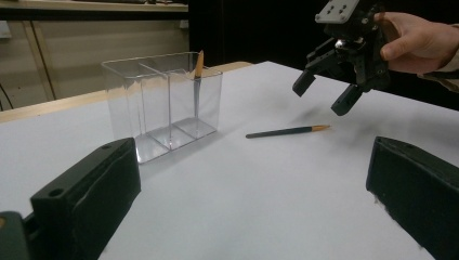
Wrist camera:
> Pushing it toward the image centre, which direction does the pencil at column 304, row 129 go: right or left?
Left
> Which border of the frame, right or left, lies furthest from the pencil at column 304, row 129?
Left
